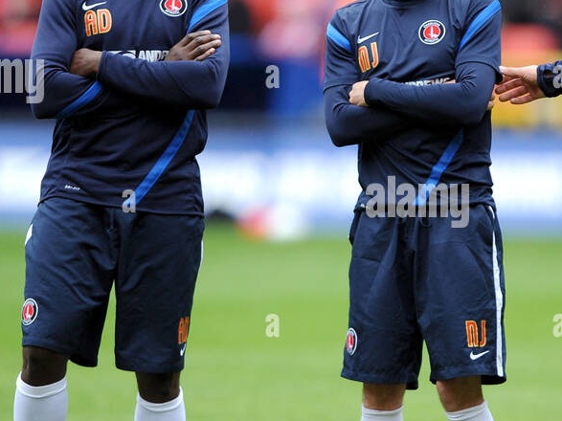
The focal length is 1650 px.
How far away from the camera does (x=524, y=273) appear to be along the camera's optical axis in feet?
50.2

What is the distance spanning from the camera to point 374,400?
19.8 ft

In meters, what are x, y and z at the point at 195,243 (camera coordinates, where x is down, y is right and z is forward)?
(0.12, -0.32, 6.20)

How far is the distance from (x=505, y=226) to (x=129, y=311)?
13241mm

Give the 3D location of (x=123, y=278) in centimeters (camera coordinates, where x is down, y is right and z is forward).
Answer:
(25, -58, 613)

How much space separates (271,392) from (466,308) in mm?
4325

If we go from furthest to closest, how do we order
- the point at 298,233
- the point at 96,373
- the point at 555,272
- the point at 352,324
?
the point at 298,233
the point at 555,272
the point at 96,373
the point at 352,324

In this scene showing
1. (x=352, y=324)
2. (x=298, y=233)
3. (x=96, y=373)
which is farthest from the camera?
(x=298, y=233)

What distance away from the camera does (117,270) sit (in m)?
6.16

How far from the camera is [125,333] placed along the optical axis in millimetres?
6122

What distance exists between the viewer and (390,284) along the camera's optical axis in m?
5.91

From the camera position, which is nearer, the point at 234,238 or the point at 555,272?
the point at 555,272

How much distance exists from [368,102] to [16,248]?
12.3 metres

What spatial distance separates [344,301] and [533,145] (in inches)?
228

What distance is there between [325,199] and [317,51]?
1.97 metres

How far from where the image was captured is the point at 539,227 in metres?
18.8

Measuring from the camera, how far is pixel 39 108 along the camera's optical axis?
6.12m

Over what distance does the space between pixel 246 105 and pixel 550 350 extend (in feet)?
34.7

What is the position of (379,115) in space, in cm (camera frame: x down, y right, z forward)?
(-34, 35, 594)

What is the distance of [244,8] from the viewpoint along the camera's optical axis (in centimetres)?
2098

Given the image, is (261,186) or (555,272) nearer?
(555,272)

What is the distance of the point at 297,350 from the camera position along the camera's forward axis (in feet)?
37.8

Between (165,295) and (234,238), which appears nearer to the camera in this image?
(165,295)
